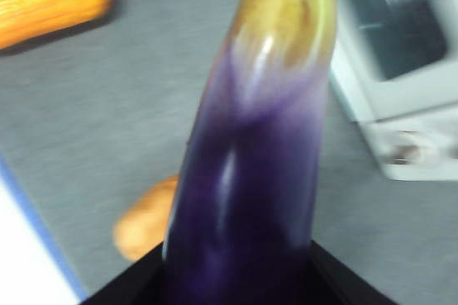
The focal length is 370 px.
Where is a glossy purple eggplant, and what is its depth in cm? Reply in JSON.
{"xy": [244, 197], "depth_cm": 8.0}
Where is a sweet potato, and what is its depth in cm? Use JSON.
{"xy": [146, 221], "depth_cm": 29.9}
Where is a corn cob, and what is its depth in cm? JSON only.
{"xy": [38, 7], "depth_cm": 29.7}
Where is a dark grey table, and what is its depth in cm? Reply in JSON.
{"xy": [112, 105], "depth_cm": 34.3}
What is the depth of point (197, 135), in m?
0.086
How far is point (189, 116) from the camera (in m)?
0.362
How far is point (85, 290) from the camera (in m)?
0.330
